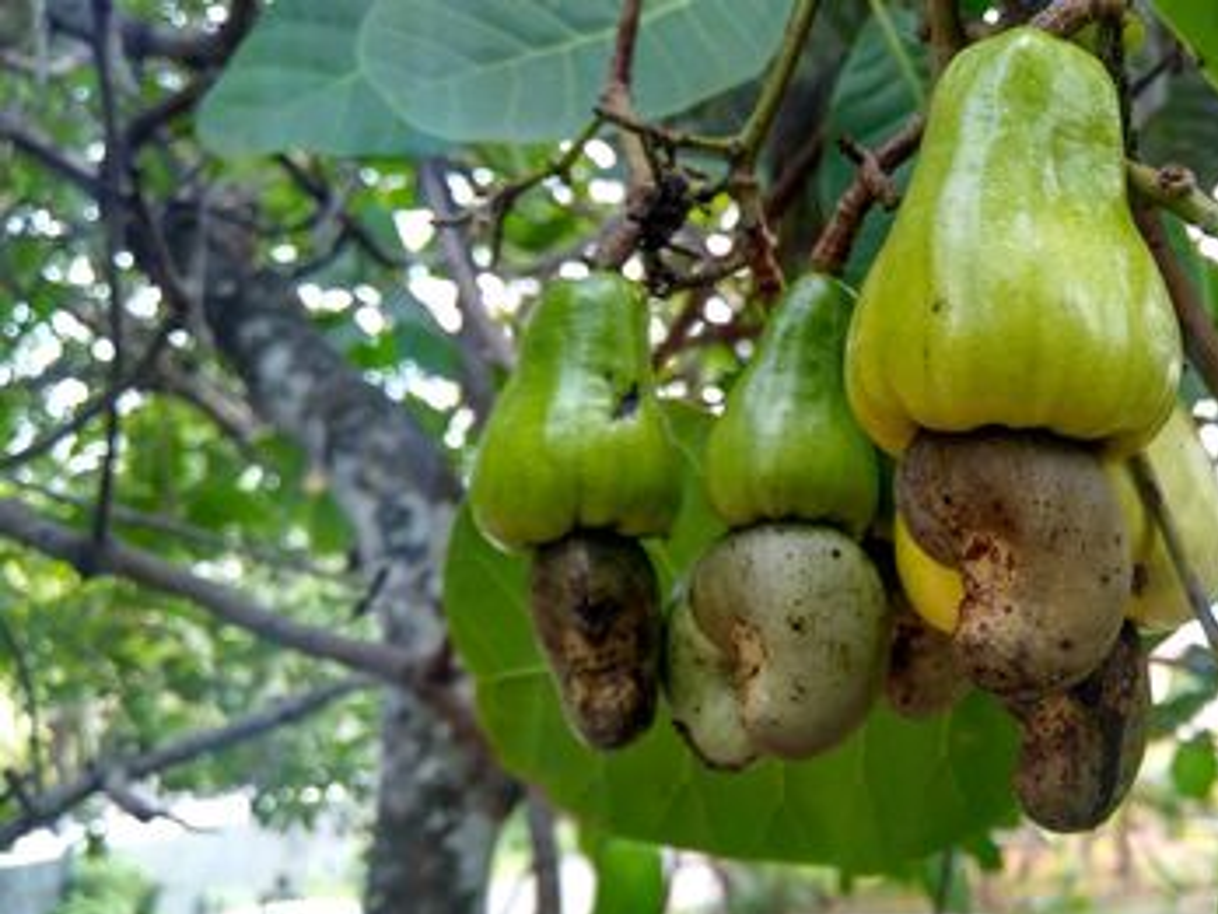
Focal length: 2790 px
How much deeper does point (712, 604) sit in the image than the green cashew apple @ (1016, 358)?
5.9 cm.

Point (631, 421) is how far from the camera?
46.1 cm.

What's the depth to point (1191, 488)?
44.2 cm.

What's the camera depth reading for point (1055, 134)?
41.0 cm.

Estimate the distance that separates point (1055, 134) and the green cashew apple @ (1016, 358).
4.2 cm.

